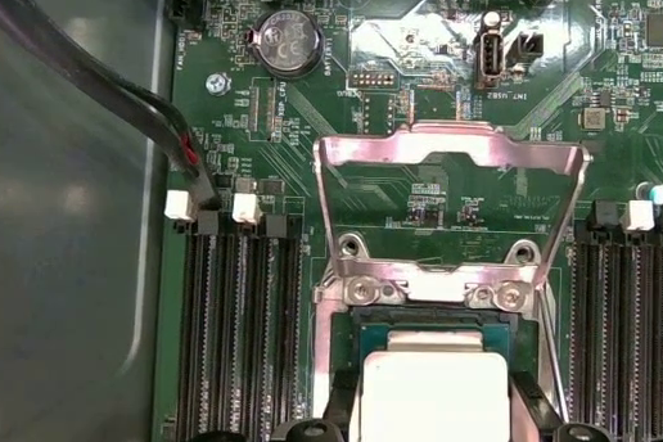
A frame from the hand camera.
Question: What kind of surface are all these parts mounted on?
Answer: They are mounted on a green circuit board.

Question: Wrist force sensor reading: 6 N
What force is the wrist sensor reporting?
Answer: 6 N

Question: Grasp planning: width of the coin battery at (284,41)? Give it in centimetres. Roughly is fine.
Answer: 2

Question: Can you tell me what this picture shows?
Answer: It shows a computer motherboard from above, with an open metal bracket, long dark memory slots, a round battery and a black cable, and a pale flat-topped block at the bottom.

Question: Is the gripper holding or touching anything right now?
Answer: Apparently a pale, flat-topped block

